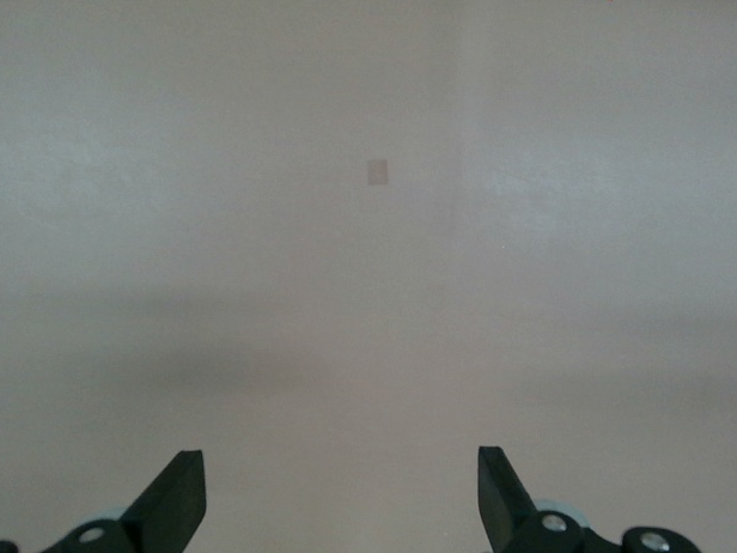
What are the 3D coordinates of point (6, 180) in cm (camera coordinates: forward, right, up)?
(54.3, -42.3, 11.2)

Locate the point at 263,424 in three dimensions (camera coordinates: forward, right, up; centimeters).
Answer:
(58.1, -13.1, -18.6)

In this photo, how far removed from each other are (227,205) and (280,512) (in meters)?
0.396

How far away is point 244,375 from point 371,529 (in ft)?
0.861

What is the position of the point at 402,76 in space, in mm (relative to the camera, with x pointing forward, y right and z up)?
(542, 40, 234)

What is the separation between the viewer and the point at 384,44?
0.538 meters

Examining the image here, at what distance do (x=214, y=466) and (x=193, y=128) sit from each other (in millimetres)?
415

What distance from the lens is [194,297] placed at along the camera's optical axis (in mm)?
562

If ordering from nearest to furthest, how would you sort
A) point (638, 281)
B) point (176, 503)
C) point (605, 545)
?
point (605, 545)
point (176, 503)
point (638, 281)

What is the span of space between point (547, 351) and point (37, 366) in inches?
24.86

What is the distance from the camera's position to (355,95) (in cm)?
54.3

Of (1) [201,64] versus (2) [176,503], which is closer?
(2) [176,503]

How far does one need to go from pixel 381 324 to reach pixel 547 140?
0.982 feet

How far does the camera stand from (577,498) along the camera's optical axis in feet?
1.974

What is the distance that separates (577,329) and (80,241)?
2.021ft

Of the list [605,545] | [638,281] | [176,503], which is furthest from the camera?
[638,281]

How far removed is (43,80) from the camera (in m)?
0.533

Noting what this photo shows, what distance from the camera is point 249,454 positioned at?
1.917ft

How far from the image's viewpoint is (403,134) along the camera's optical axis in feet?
1.801

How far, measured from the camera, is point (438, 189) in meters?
0.556

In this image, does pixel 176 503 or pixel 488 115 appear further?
pixel 488 115

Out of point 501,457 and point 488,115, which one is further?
point 488,115

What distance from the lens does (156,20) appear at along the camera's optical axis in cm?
52.9
